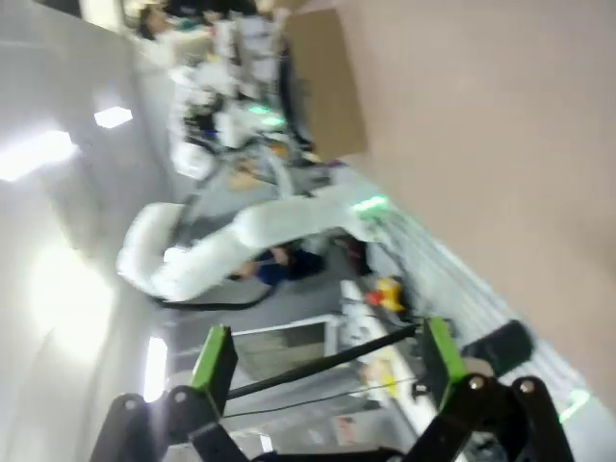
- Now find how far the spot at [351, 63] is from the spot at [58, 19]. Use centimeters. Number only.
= 368.2
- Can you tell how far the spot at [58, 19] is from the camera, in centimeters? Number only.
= 231.8
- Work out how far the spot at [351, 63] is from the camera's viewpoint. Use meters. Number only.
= 0.484
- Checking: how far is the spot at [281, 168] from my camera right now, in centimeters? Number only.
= 251.8
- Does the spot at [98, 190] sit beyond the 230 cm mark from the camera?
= yes
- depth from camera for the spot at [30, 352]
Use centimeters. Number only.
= 156.6
